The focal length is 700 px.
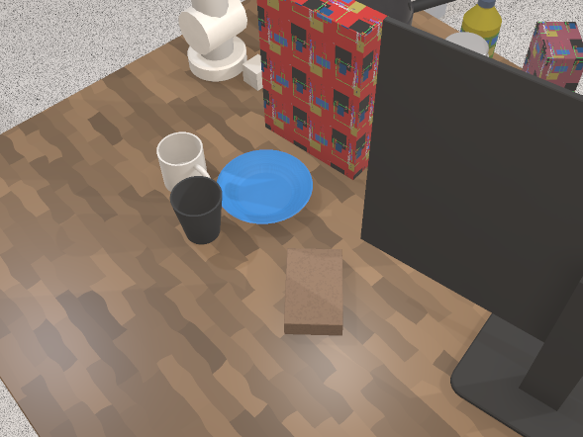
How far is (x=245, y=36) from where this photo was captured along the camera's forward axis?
1.46 metres

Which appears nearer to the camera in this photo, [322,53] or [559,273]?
[559,273]

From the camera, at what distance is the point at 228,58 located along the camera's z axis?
136.3 cm

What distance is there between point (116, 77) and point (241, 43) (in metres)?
0.26

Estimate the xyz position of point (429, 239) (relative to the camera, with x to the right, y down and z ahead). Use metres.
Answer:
(0.177, 0.027, 0.917)

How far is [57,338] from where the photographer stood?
103.8 centimetres

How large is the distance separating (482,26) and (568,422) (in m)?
0.70

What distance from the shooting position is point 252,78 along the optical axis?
1.34 meters

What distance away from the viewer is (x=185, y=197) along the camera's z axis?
1125 mm

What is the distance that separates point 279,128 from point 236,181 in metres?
0.14

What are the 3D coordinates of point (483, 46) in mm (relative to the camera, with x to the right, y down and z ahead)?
(327, -293, 1219)

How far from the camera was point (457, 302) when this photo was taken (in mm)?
1067

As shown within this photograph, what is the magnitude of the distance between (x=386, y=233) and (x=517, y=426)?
305 mm

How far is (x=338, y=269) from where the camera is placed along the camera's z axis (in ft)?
3.50

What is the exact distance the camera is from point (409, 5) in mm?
1359
